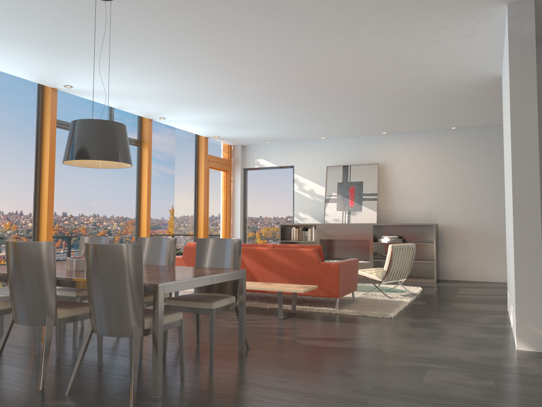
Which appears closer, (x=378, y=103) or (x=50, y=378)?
(x=50, y=378)

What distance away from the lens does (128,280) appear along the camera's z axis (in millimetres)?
2886

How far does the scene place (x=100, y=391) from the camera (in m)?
3.05

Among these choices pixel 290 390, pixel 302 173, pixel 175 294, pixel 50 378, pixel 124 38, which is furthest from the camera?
pixel 302 173

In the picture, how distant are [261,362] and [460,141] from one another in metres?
7.72

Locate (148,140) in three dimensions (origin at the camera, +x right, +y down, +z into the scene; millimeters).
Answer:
(-2355, -1137, 9020)

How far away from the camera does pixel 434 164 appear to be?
1001cm

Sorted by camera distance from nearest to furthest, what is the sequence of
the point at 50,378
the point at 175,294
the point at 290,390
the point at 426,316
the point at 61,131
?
the point at 290,390
the point at 50,378
the point at 426,316
the point at 175,294
the point at 61,131

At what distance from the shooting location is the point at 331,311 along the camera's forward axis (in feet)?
19.4

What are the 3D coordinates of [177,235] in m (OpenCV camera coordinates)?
(-2.01, 0.78, 10.12)

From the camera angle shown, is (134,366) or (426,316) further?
(426,316)

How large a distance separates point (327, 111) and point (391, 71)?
7.40ft

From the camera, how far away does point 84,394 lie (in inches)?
118

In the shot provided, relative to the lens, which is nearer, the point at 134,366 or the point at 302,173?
the point at 134,366

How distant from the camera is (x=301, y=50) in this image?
5.52 meters

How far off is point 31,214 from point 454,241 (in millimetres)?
7907

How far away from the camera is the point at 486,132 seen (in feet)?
31.6

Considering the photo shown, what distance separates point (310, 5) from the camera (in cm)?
440

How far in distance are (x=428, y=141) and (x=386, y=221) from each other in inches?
76.6

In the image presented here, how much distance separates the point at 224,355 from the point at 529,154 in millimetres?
3205

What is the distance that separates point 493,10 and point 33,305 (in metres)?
4.71

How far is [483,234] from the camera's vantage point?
31.3ft

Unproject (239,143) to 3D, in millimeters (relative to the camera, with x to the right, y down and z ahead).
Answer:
(-785, -1382, 11698)
